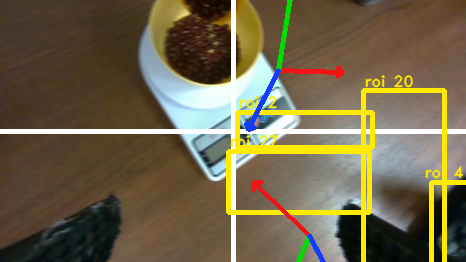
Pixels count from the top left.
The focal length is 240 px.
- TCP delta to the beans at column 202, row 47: left 0.04 m, up 0.04 m and forward 0.23 m
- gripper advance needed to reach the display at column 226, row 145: 0.20 m
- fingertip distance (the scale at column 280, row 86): 0.26 m
